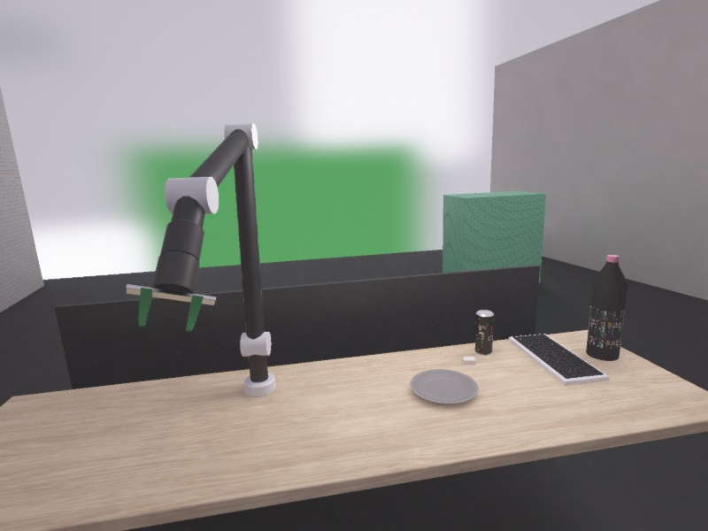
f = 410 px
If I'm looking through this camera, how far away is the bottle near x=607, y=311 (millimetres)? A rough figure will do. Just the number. 1195
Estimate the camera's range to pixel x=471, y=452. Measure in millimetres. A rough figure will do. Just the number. 860
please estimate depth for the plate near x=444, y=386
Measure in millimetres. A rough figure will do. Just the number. 1114
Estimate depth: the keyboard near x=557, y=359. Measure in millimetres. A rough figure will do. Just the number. 1209
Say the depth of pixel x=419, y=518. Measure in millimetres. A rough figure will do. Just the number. 1428
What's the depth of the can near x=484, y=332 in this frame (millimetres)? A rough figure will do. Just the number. 1272
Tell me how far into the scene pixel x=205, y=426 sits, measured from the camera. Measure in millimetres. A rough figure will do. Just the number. 987
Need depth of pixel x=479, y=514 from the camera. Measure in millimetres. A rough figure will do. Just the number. 1433
